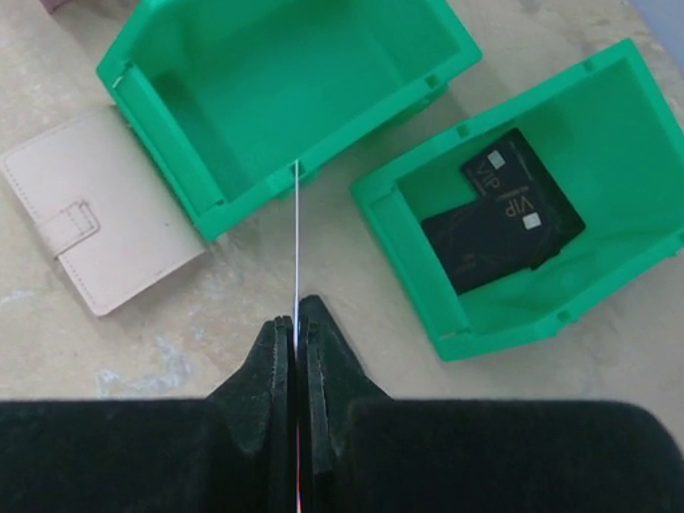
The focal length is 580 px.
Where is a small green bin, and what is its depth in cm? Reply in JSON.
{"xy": [593, 117], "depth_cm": 37.9}
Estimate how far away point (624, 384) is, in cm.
39.2
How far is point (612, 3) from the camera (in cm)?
43.1
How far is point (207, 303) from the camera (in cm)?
35.5
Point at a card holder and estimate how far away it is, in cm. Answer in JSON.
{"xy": [120, 237], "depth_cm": 32.2}
